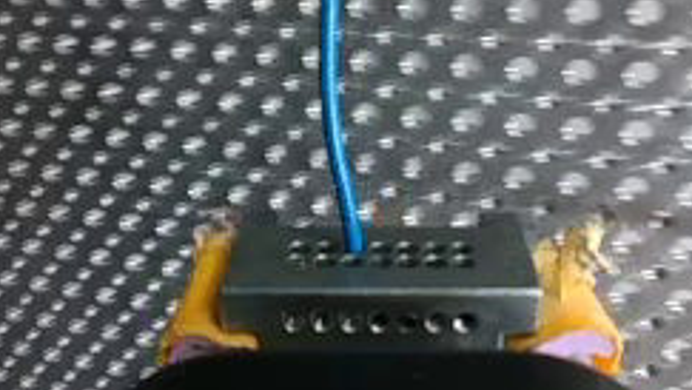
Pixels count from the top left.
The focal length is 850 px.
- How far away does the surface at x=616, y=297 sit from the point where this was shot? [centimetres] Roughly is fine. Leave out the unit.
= 31
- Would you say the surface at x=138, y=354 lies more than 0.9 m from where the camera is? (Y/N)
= N.
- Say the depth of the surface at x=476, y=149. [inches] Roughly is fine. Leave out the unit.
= 12
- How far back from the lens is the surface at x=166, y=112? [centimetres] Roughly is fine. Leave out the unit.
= 37
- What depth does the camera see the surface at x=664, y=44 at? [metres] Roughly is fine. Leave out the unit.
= 0.28
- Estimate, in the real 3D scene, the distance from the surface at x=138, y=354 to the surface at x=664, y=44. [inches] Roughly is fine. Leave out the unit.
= 11
